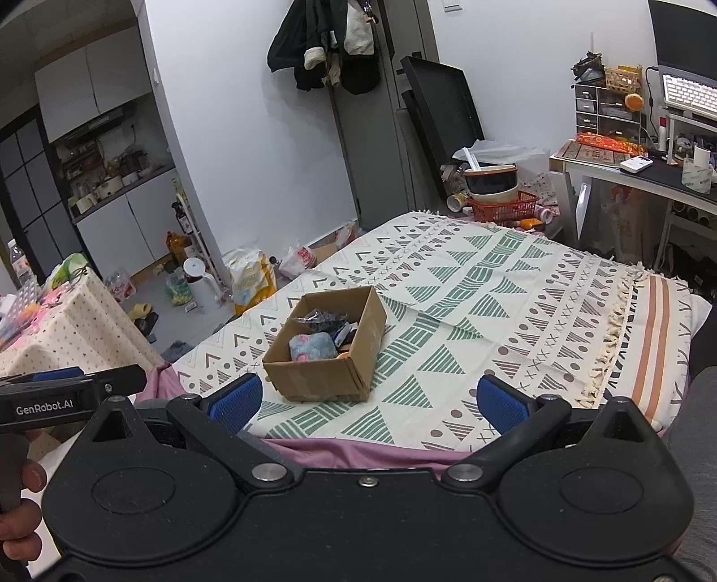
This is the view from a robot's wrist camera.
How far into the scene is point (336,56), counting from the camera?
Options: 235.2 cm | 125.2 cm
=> 125.2 cm
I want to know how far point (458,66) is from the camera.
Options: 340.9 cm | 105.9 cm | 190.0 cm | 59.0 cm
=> 105.9 cm
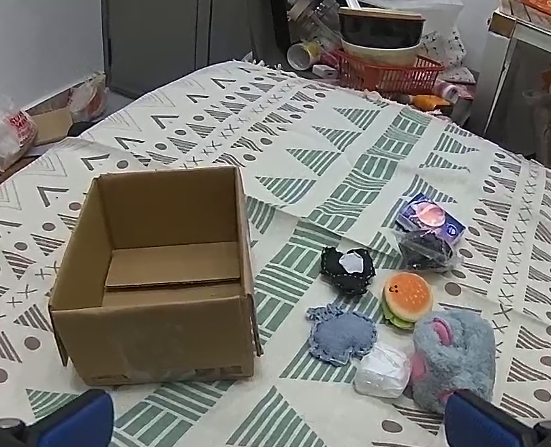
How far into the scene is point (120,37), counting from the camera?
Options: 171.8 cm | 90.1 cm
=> 171.8 cm
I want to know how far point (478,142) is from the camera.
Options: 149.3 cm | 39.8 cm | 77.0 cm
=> 77.0 cm
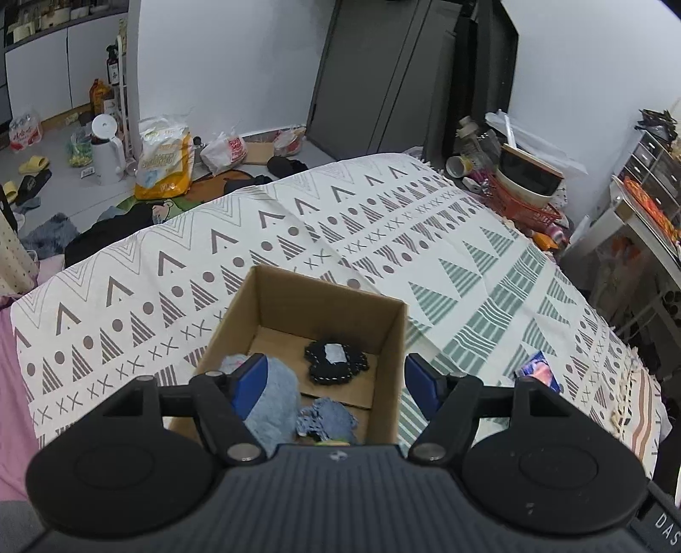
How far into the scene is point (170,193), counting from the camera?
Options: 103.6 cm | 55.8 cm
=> 103.6 cm
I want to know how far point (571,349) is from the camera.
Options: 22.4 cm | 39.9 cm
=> 39.9 cm
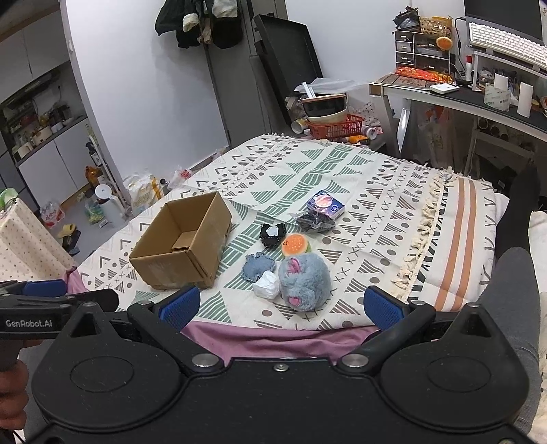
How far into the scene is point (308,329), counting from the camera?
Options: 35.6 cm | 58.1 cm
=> 35.6 cm
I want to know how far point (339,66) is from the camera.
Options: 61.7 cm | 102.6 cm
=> 102.6 cm
